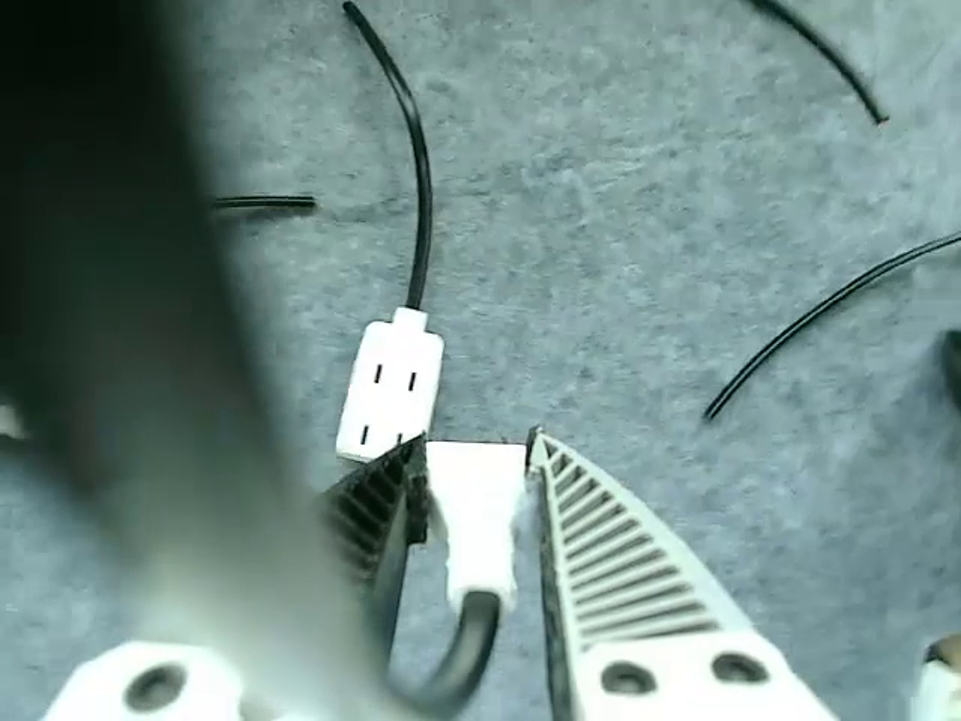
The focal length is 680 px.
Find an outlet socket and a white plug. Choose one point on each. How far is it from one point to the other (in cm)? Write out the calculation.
Outlet socket: at (392, 388), depth ≈ 23.4 cm
White plug: at (478, 526), depth ≈ 11.8 cm
Offset across the image ≈ 3.6 cm
Depth offset = 23.4 - 11.8 = 11.6 cm
Distance = √(offset across the image² + depth offset²) = √(3.6² + 11.6²) = 12.1 cm
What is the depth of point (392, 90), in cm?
25.7
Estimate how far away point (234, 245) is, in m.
0.252
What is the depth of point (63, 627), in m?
0.248
